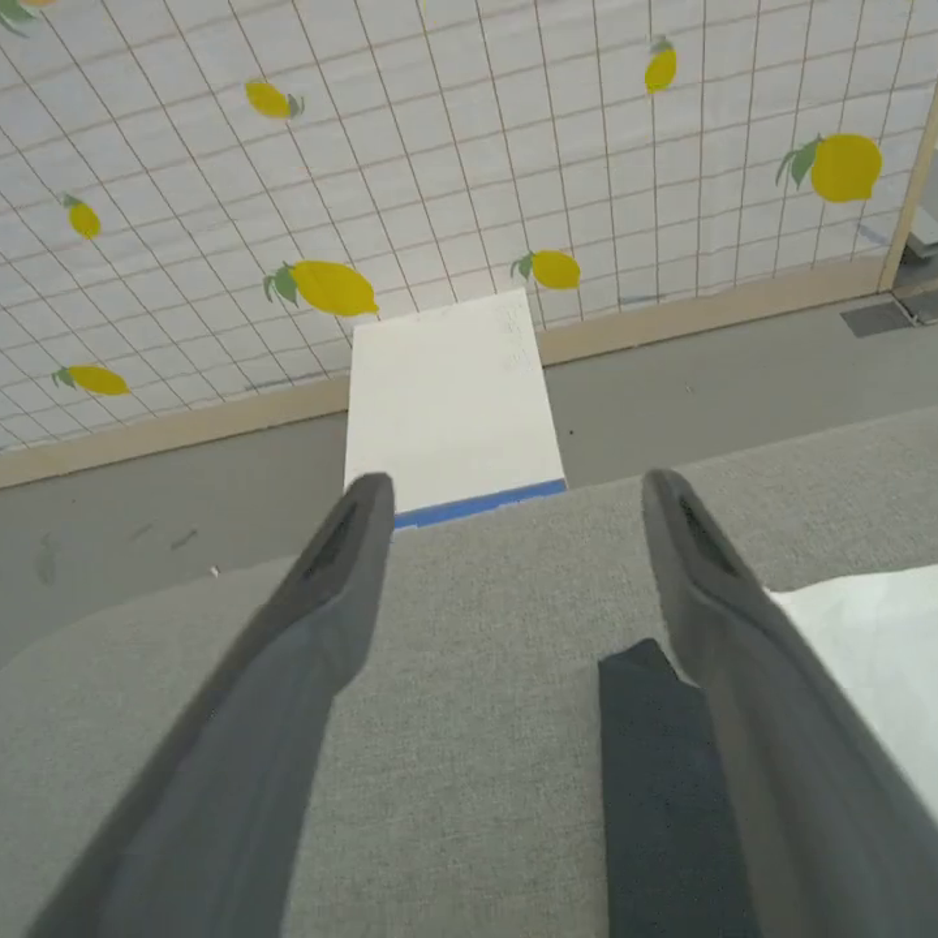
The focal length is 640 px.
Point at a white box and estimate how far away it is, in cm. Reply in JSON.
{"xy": [454, 391], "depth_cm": 71.2}
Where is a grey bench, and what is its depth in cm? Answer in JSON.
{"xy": [473, 730], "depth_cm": 26.9}
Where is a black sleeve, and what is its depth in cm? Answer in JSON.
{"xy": [657, 783], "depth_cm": 23.2}
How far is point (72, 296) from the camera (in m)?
0.732
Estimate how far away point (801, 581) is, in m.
0.278
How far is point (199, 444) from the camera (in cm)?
95.5
